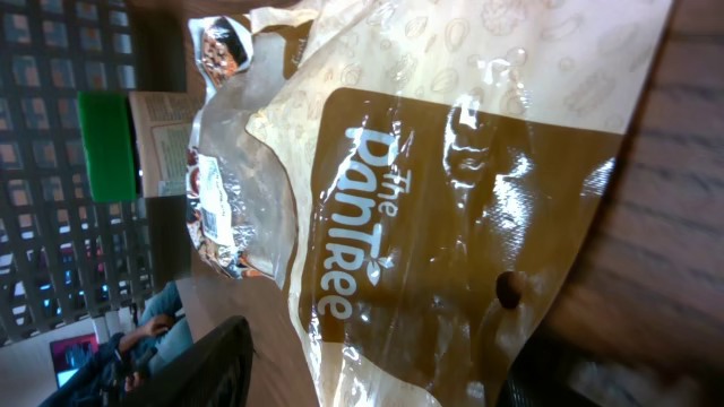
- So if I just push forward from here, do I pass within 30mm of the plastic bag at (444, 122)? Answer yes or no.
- No
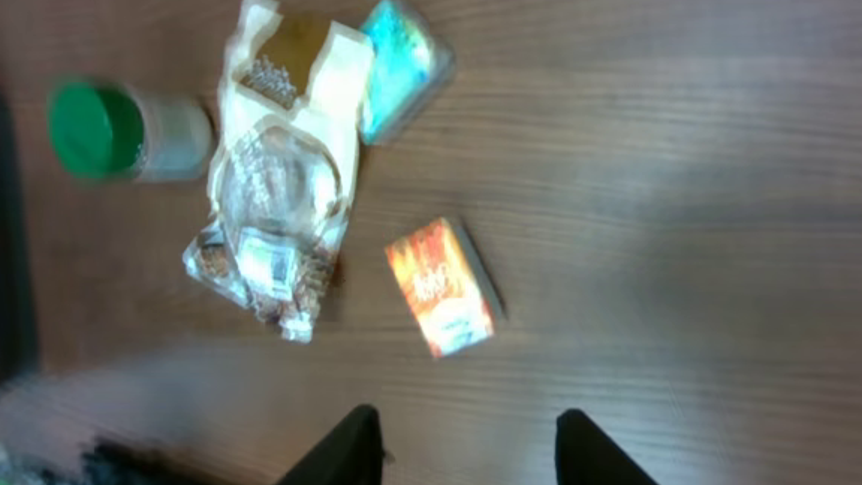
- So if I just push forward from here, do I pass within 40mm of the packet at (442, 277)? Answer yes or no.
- No
